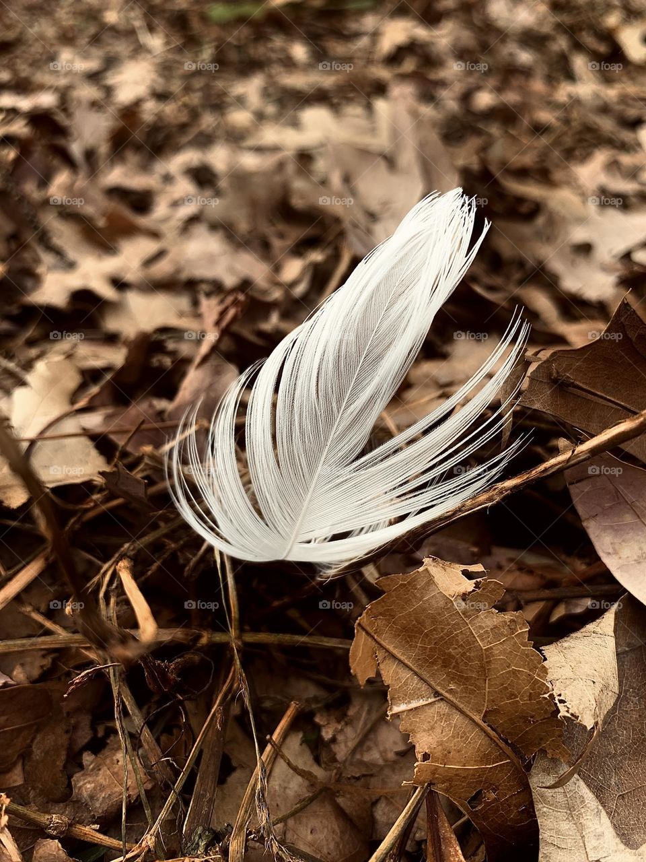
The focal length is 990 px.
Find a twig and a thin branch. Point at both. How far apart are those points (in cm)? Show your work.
Twig: at (208, 776), depth ≈ 19.9 cm
Thin branch: at (63, 827), depth ≈ 19.1 cm
Offset across the image ≈ 2.8 cm
Depth offset = 19.9 - 19.1 = 0.8 cm
Distance = sqrt(offset across the image^2 + depth offset^2) = sqrt(2.8^2 + 0.8^2) = 2.9 cm
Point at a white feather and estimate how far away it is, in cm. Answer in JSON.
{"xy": [344, 411], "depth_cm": 20.8}
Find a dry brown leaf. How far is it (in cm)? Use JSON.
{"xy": [105, 782], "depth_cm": 20.1}
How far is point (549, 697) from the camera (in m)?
0.18
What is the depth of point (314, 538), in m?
0.20
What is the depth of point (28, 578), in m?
0.22
